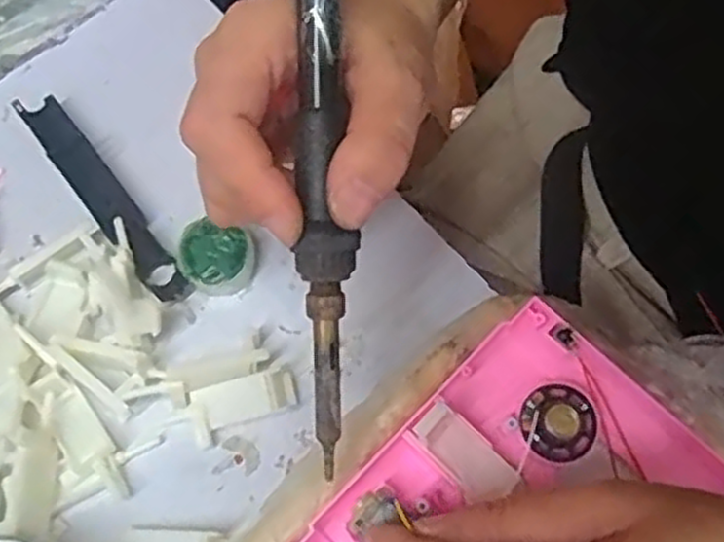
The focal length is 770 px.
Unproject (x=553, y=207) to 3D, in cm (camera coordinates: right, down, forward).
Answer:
(10.2, -3.4, 40.9)

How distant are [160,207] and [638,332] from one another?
0.25 meters

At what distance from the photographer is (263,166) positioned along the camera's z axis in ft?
0.76

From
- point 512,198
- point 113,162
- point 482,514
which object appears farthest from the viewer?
point 512,198

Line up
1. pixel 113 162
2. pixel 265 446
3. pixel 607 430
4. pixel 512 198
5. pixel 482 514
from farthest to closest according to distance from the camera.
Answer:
pixel 512 198 > pixel 113 162 > pixel 265 446 > pixel 607 430 > pixel 482 514

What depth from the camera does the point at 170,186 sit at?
0.37 meters

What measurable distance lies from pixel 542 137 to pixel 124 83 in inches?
8.91

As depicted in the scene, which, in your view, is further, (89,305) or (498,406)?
(89,305)

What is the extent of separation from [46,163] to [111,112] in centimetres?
4.3

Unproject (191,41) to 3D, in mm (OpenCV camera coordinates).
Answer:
(-87, -118, 397)

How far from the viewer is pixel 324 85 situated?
0.796 feet

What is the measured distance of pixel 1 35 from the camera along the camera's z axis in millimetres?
389

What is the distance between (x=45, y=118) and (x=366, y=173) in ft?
0.69

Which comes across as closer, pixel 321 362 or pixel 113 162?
pixel 321 362

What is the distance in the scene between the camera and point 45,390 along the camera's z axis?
31.6 centimetres

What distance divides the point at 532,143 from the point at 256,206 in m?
0.25

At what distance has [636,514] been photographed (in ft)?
0.71

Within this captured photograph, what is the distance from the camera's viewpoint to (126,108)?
383 mm

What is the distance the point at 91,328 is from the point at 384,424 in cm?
14.2

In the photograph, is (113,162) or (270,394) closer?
(270,394)

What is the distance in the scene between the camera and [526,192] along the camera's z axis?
1.384 ft

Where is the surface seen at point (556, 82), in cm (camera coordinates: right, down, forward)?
(11.2, -10.9, 44.2)

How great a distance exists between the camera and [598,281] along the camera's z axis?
1.323ft
